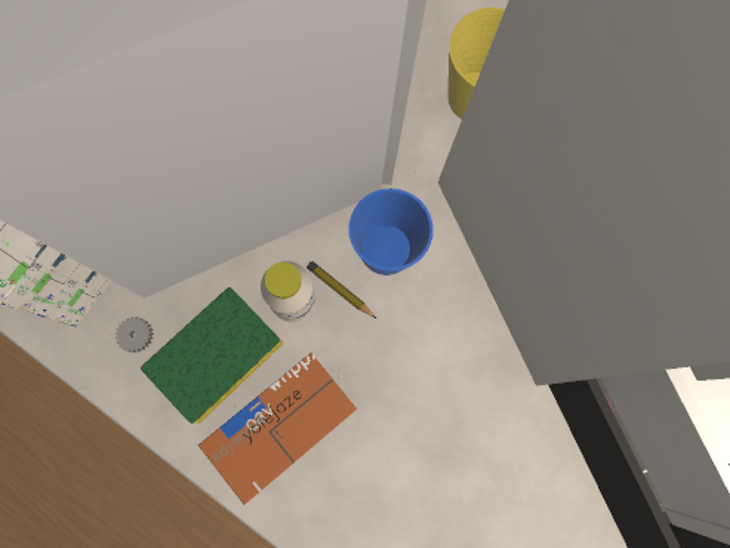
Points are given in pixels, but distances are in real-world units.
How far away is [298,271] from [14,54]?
337 mm

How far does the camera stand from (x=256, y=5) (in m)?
0.35

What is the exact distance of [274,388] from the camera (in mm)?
669

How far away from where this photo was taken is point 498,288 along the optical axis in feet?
2.40

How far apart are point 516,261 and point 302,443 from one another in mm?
242

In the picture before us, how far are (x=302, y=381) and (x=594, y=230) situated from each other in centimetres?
31.5

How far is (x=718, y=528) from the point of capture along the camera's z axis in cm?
48.7

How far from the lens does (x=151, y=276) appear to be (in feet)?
2.29

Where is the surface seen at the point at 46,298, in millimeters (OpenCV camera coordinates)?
(-270, 20, 656)

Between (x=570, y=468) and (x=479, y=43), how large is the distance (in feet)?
1.42

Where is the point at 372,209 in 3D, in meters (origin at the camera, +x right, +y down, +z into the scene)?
(0.007, -0.062, 0.722)

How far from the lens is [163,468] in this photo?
61.67 inches

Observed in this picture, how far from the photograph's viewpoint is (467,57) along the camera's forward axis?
77.2 cm

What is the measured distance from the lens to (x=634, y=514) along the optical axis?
656 millimetres

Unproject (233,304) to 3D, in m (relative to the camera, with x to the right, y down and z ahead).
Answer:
(-0.124, 0.028, 0.721)

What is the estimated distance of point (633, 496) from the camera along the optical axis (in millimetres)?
639
